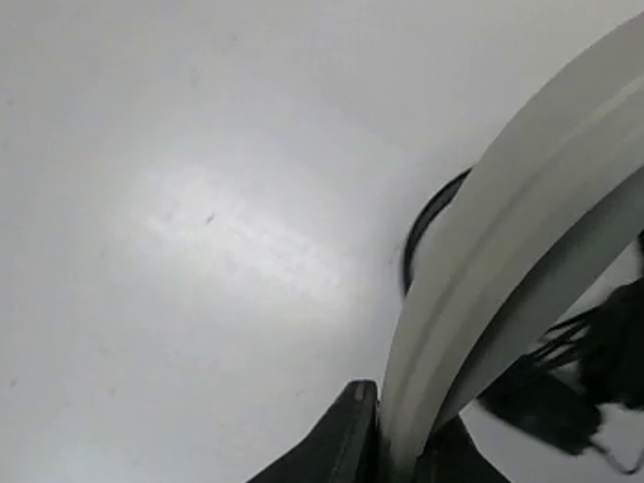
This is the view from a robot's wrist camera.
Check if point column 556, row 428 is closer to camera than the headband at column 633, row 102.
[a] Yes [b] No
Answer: [b]
